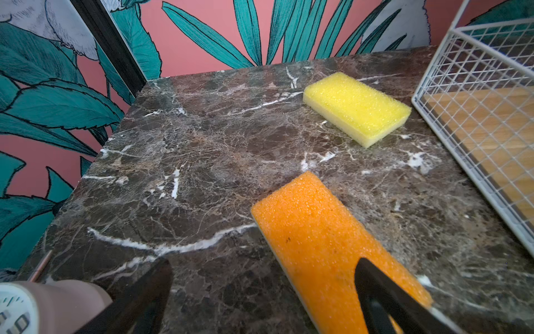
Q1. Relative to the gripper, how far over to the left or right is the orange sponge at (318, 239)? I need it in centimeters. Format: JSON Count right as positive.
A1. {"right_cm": 4.2}

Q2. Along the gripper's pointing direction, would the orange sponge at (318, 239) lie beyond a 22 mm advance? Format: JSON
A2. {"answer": true}

